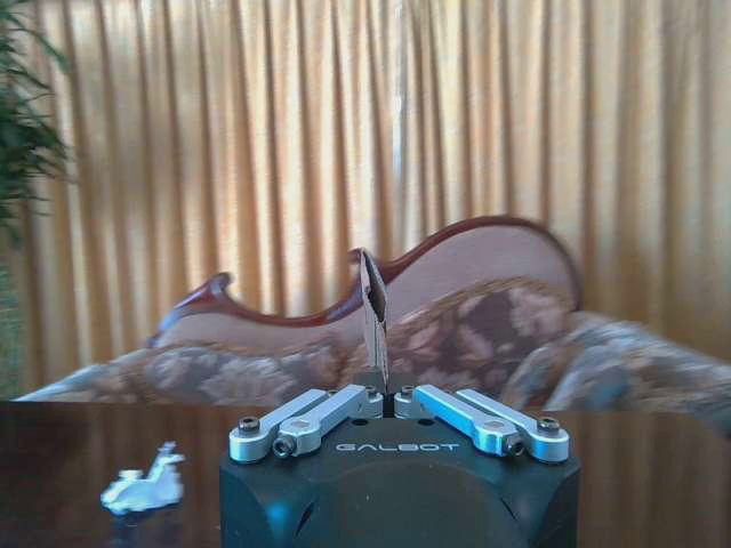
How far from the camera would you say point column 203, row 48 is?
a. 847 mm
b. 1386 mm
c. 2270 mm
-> c. 2270 mm
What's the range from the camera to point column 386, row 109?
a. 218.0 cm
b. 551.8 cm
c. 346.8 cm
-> a. 218.0 cm
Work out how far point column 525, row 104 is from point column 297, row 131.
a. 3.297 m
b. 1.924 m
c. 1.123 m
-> c. 1.123 m
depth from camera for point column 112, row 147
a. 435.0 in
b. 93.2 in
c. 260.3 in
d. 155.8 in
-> b. 93.2 in
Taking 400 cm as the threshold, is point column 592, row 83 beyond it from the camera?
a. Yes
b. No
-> b. No
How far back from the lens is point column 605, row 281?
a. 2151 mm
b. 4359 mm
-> a. 2151 mm
